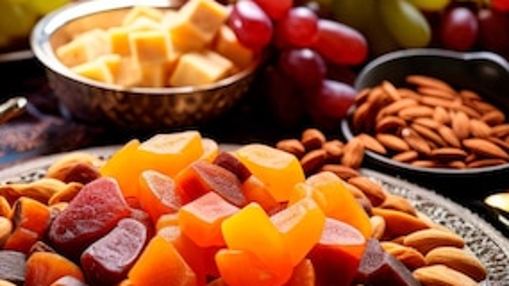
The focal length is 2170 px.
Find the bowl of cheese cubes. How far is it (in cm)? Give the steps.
Pixel: (143, 59)
Edges: (31, 49), (256, 68)
Size in pixels = sqrt((256 - 31)**2 + (68 - 49)**2) = 226 px
Physical size ~ 12.9 cm
Distance from the camera = focal length * physical size / size in pixels = 2170 * 12.9 / 226 = 123.9 cm
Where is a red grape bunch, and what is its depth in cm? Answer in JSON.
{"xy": [267, 13], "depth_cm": 127.1}
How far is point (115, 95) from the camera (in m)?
1.22
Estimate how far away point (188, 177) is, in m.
1.07
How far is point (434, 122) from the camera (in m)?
1.22
